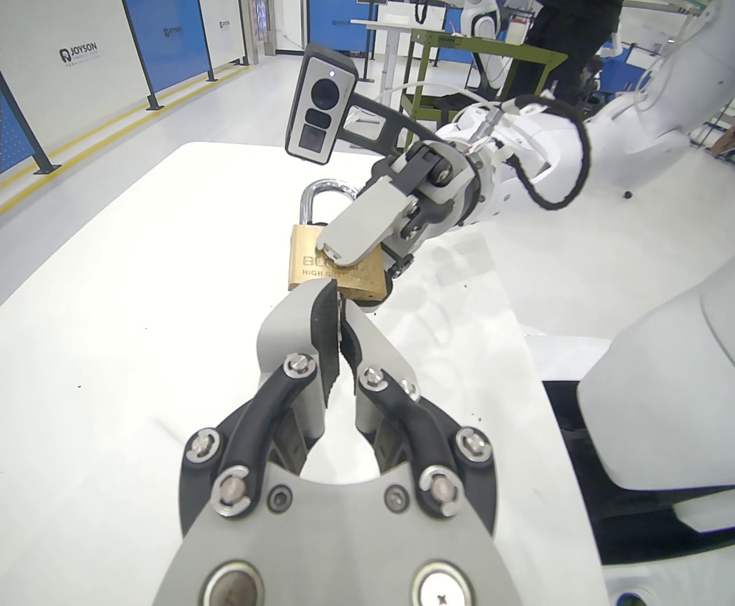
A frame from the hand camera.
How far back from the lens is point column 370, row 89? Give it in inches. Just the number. 135.2
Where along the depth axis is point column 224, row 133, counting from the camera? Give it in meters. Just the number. 2.382
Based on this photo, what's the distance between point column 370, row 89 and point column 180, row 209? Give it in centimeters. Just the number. 405.4
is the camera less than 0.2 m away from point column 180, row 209 No
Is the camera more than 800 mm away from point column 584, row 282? Yes
